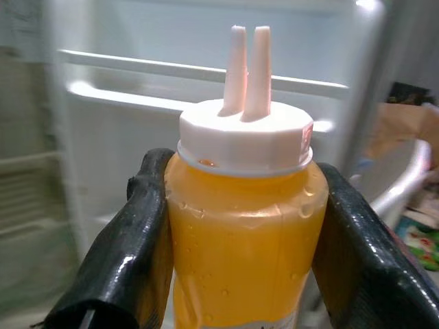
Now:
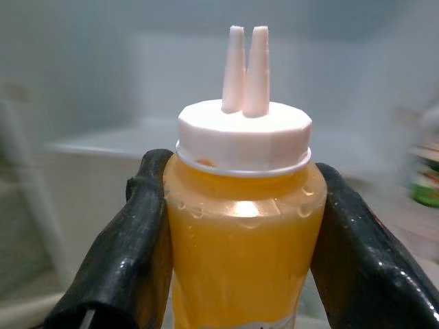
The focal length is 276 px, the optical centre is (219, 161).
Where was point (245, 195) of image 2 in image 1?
moved
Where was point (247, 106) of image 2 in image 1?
moved
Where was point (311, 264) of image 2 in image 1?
on the gripper
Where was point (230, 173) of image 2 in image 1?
moved
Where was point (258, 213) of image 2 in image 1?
moved
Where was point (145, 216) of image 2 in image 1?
on the gripper
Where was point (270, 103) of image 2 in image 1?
on the gripper
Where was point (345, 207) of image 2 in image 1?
on the gripper
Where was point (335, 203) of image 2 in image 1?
on the gripper
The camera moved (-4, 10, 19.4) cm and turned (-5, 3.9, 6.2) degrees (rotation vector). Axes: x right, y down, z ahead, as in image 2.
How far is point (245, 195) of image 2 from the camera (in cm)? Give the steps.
Match in image 1: it moved, so can't triangulate
Depth ≈ 6.2 cm
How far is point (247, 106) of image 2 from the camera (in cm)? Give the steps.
Match in image 1: it moved, so can't triangulate
Depth ≈ 6.4 cm
